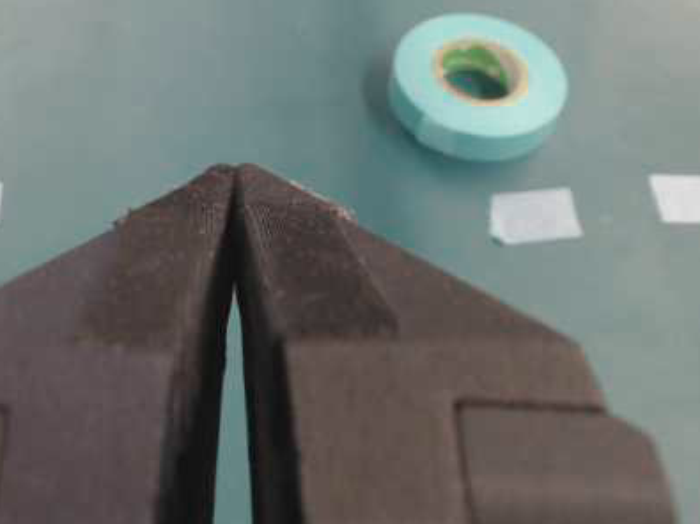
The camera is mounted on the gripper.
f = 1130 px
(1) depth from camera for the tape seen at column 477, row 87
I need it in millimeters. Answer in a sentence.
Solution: From where the picture was taken, the tape seen at column 477, row 87 is about 369 mm away.
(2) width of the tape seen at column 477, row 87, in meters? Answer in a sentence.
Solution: The true width of the tape seen at column 477, row 87 is 0.055 m.
